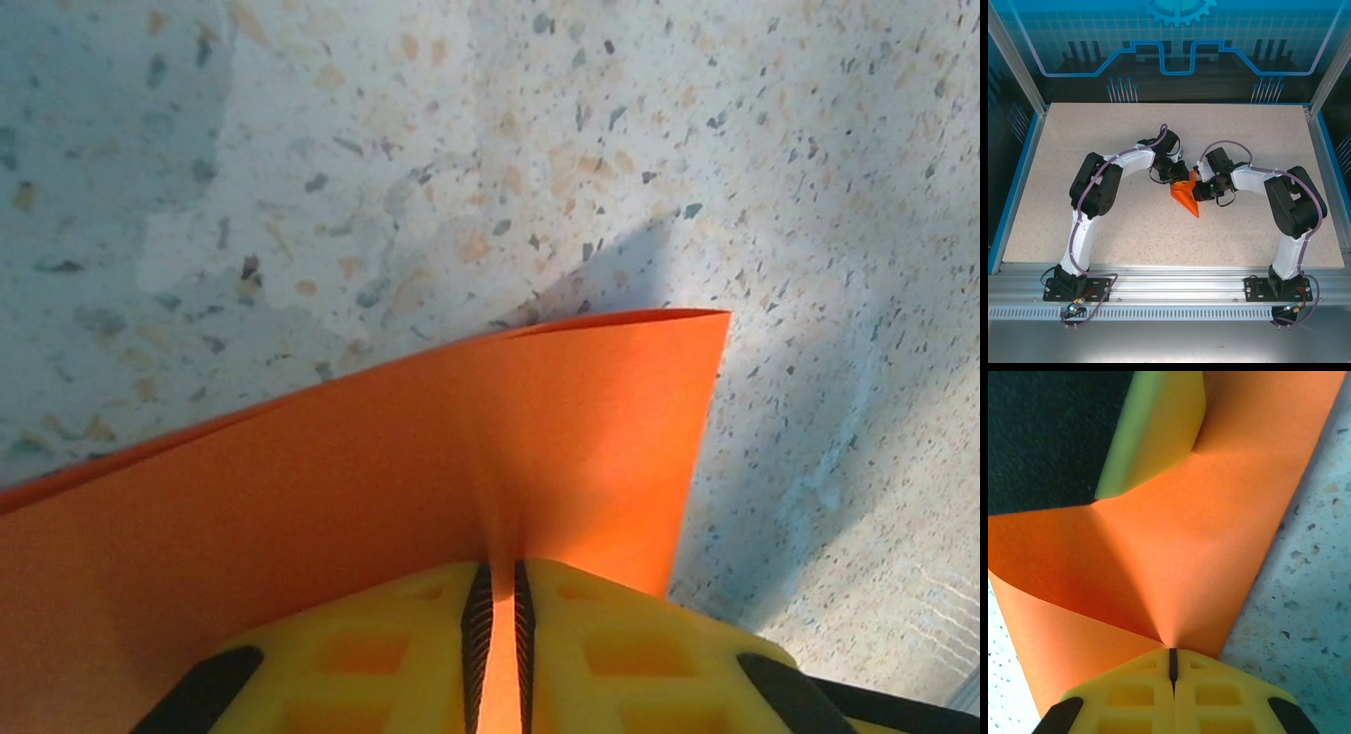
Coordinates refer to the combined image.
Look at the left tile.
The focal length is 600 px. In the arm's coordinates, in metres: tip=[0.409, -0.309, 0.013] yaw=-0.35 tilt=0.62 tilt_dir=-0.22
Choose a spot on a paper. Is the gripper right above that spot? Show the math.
Paper: pixel (385, 476)
Spot straight below the gripper: (496, 582)
Error right in the image ≈ -0.016 m
Error up in the image ≈ 0.026 m
Image right, in the arm's axes = (cos(yaw), sin(yaw)) = (cos(-0.35), sin(-0.35)) = (0.939, -0.343)
Image up, in the arm's axes = (-sin(yaw), cos(yaw)) = (0.343, 0.939)
Move = error right × image right + error up × image up = -0.016 × (0.939, -0.343) + 0.026 × (0.343, 0.939) = (-0.006, 0.030) m
Target = tip + move = (0.409, -0.309) + (-0.006, 0.030) = (0.403, -0.279) m
Distance to move = √((-0.006)² + 0.030²) = 0.031 m
Lined up (within 0.02 m)? 0.031 ≥ 0.02, so no
